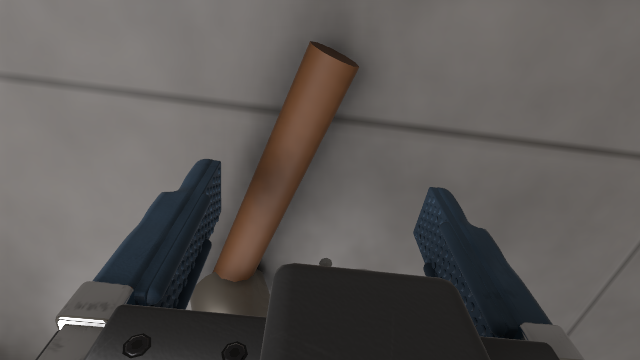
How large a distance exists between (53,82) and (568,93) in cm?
27.4

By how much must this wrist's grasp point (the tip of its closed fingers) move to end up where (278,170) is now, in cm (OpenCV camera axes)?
(-2.3, -1.4, 1.6)

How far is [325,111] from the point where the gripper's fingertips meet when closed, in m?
0.042

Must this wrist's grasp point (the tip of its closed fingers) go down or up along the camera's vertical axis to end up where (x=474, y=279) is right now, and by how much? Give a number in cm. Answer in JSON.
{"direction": "down", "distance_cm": 2.3}

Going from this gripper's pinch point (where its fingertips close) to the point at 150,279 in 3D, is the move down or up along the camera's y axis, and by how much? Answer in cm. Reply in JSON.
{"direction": "down", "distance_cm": 1.7}

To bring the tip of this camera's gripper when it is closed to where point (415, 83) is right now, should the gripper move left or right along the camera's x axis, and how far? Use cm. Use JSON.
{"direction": "right", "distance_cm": 5.0}

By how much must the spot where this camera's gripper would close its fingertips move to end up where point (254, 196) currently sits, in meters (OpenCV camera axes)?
(-0.038, 0.000, 0.027)

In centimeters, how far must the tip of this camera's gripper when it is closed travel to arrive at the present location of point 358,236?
8.1

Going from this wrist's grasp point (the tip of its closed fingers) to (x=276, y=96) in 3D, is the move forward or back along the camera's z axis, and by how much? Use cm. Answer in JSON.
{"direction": "forward", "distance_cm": 2.0}

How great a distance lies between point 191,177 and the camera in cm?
13.1

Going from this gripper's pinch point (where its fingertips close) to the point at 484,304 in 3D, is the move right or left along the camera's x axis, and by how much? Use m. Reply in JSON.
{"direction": "right", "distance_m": 0.047}

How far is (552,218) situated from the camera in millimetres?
228

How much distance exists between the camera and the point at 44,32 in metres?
0.159

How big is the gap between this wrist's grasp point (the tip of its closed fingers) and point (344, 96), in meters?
0.059

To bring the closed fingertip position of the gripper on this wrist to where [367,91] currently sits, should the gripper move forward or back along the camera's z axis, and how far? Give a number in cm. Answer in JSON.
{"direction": "forward", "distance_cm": 2.1}

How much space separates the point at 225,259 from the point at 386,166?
116 mm

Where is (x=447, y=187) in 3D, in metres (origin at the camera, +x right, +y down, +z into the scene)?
(0.081, 0.005, 0.212)

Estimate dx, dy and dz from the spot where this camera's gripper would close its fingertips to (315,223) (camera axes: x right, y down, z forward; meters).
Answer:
(-0.005, 0.020, 0.064)

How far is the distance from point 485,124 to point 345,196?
9.2cm

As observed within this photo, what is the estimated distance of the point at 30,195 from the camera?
0.202 meters
